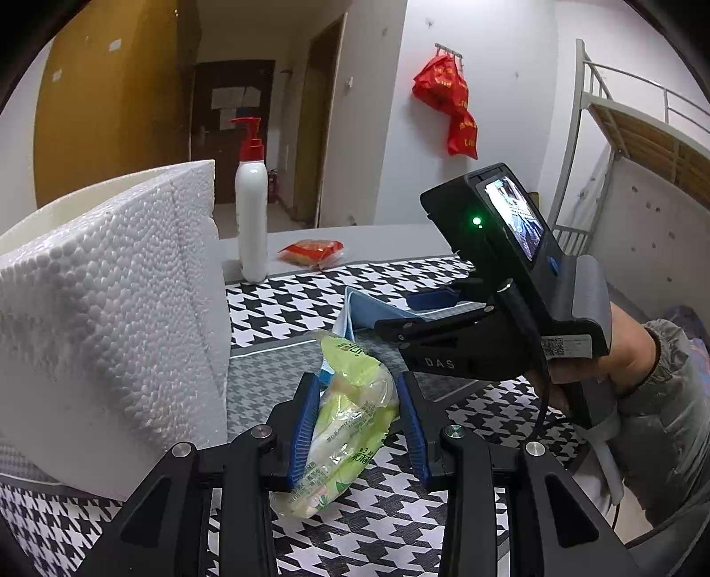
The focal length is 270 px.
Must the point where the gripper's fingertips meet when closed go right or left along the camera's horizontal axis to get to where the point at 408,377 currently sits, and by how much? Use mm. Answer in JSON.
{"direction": "right", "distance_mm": 22}

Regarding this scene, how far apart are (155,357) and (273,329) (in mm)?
189

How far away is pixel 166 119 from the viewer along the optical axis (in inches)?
52.12

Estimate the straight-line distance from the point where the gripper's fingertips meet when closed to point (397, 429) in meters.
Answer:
0.081

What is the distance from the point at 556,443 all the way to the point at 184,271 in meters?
0.296

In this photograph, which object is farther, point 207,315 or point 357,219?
point 357,219

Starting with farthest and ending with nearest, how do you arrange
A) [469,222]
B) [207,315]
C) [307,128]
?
[307,128] > [207,315] > [469,222]

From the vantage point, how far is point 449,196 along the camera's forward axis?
0.111 metres

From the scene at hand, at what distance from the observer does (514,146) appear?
4.863 ft

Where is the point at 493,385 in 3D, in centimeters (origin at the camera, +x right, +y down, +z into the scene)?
(12.8, 7.2, 22.8)

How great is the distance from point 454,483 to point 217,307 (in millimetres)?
181

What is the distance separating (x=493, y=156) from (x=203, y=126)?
3.280 meters

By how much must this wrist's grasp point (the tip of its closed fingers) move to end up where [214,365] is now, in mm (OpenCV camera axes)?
(-90, 1, 22)

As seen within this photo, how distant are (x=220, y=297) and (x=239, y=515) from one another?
17.9 cm

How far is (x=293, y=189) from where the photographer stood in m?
2.661

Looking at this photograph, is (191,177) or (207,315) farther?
(207,315)

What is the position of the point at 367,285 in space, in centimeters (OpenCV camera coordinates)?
(1.3, -3.1, 34.9)

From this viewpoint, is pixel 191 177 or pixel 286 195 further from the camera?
pixel 286 195

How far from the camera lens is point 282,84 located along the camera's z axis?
2.542m

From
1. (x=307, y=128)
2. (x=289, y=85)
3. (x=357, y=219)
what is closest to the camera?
(x=357, y=219)

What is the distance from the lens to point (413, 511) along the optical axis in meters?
0.133

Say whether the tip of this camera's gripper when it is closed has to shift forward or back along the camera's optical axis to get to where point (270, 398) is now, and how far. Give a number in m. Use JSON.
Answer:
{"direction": "forward", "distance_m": 0.063}

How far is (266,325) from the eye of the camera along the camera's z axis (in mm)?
262

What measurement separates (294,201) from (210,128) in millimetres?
1675

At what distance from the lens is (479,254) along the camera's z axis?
4.52 inches

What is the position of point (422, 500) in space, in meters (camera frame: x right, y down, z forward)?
(0.042, 0.122, 0.140)

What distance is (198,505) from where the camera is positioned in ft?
0.172
